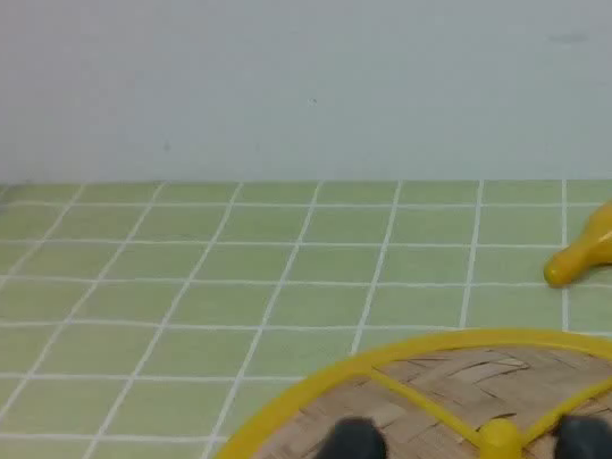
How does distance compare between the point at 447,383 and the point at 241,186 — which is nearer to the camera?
the point at 447,383

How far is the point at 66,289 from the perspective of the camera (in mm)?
478

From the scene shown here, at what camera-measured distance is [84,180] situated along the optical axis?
22.27 inches

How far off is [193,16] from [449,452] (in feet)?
0.859

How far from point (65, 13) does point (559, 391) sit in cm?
29.6

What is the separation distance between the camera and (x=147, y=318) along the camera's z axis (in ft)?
1.477

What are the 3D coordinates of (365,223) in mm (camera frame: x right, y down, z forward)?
(29, -3, 500)

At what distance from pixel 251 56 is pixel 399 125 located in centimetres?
8.2

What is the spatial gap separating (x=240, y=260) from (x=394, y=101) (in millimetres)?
117

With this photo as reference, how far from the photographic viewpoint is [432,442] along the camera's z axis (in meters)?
0.357

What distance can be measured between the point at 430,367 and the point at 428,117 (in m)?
0.171

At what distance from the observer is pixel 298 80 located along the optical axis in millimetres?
524

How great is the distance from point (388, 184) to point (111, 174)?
0.147m

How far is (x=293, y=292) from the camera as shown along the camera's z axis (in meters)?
0.455

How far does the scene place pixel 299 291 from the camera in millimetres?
456

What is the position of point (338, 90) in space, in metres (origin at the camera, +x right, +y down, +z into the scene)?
(0.017, -0.071, 0.524)

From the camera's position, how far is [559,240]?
0.469 metres

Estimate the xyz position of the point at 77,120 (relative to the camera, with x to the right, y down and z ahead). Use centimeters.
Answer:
(-11.5, -5.5, 54.6)

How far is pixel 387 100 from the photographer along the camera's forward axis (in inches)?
20.61

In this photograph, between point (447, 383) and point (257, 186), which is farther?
point (257, 186)
